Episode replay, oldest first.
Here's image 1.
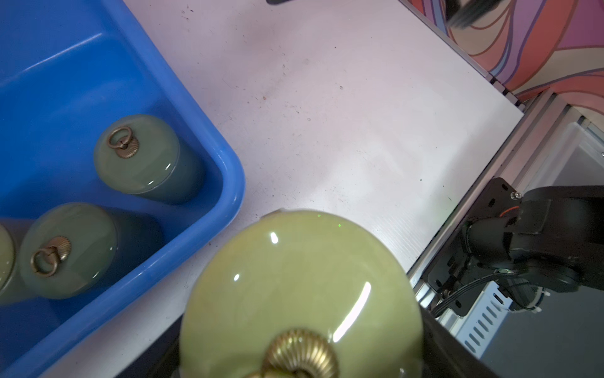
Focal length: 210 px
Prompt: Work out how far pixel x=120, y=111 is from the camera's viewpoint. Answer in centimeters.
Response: Around 30.6 centimetres.

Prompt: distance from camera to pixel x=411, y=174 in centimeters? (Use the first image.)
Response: Close to 32.1 centimetres.

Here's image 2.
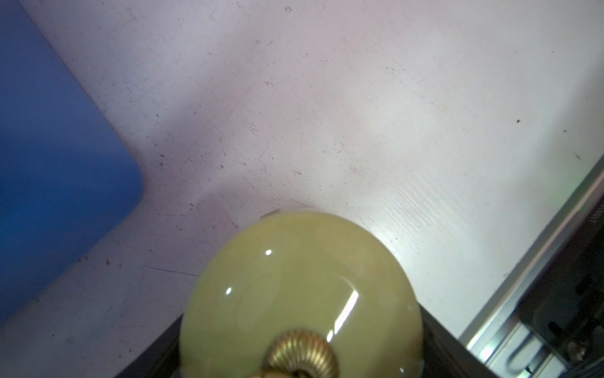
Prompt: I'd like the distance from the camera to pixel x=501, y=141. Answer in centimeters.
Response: Approximately 15.7 centimetres.

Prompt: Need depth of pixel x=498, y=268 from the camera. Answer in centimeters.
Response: 15.2 centimetres or so.

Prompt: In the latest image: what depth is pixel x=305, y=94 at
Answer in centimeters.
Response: It's 15.8 centimetres away.

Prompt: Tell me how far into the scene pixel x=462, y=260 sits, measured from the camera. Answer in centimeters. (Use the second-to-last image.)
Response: It's about 29.2 centimetres away.

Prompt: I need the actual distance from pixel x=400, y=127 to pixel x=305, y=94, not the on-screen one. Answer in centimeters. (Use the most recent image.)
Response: Close to 7.4 centimetres.

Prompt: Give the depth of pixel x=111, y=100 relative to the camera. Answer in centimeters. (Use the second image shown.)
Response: The depth is 15.7 centimetres.

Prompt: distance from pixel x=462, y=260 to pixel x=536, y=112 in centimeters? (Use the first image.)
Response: Best guess: 29.0 centimetres.

